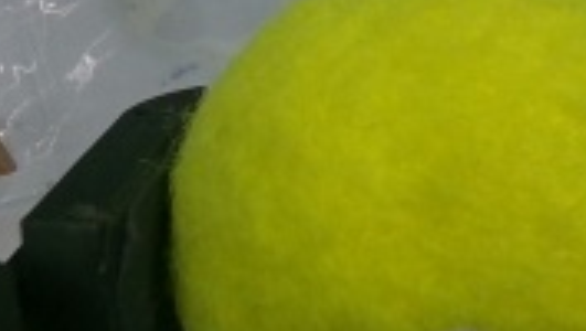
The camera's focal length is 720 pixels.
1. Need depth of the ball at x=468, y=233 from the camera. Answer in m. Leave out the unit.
0.060
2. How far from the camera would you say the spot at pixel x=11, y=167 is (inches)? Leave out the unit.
9.5
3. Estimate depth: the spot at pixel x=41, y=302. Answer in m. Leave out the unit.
0.074
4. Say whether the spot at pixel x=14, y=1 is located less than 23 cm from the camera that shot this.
no
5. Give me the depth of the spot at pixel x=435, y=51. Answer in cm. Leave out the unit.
6.7
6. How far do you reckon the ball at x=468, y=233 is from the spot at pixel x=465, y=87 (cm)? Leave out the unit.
1.3
